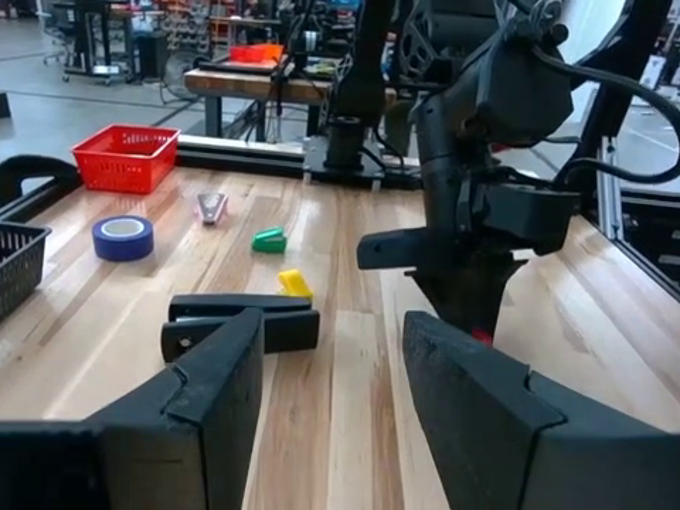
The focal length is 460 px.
The blue tape roll located at (x=122, y=233) lies roughly 414 mm from the fingertips.
